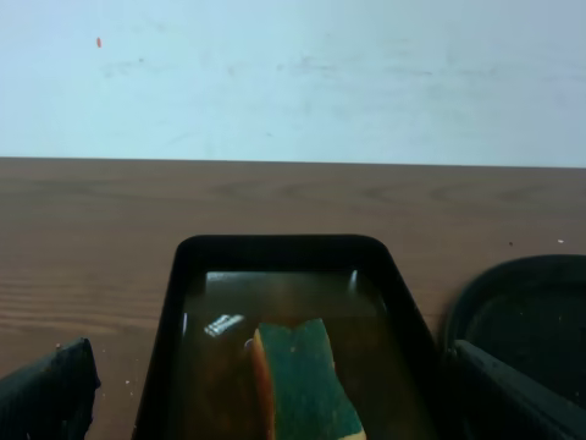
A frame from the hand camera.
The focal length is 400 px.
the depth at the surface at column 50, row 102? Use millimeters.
approximately 543 millimeters
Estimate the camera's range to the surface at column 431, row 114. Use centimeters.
approximately 59.9 centimeters
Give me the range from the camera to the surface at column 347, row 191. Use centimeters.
approximately 53.4 centimeters
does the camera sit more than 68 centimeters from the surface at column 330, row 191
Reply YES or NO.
NO
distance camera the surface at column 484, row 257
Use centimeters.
approximately 42.3 centimeters
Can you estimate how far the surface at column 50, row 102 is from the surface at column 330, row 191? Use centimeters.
approximately 41.6 centimeters
